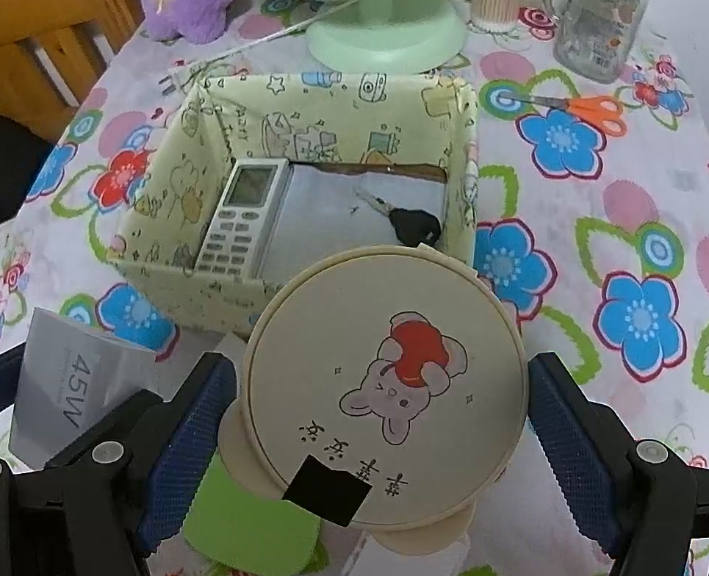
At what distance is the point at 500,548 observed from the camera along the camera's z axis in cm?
23.6

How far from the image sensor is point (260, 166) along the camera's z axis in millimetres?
339

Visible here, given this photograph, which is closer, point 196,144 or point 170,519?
point 170,519

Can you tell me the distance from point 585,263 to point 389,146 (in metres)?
0.171

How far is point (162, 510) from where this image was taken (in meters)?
0.074

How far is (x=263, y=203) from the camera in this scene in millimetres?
321

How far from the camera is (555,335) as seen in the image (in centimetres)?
28.7

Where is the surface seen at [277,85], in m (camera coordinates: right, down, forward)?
(-0.054, -0.136, 0.283)

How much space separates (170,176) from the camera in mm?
271

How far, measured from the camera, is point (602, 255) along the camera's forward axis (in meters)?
0.307

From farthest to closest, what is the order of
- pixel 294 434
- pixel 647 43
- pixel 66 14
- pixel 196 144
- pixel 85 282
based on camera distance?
pixel 66 14
pixel 647 43
pixel 85 282
pixel 196 144
pixel 294 434

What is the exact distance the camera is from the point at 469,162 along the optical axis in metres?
0.233

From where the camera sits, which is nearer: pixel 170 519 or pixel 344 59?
pixel 170 519

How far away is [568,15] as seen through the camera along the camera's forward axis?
1.143ft

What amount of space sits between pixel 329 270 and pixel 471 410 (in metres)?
0.051

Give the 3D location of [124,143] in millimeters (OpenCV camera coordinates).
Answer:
(-242, -144, 411)

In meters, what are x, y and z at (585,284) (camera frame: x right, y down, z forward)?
(0.167, 0.001, 0.299)

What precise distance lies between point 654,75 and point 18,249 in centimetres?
71.5

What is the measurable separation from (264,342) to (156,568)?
0.830 ft

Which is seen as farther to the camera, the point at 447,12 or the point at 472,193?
the point at 447,12

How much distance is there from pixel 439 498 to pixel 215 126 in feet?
0.974

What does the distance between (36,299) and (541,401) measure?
0.414 meters

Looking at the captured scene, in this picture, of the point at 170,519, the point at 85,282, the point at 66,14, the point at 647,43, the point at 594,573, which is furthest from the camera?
the point at 66,14
